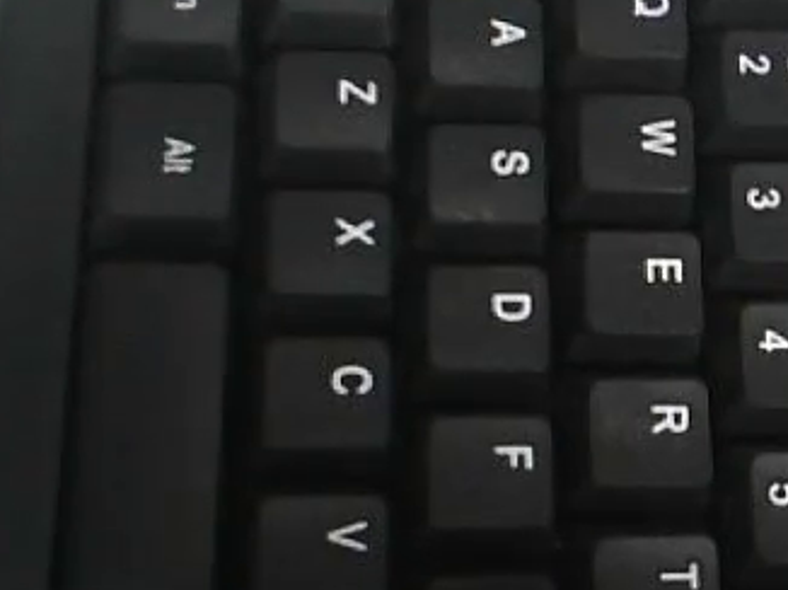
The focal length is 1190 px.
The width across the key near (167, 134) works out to 16mm.
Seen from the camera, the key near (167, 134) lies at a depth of 148mm.
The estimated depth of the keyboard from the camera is 145mm.
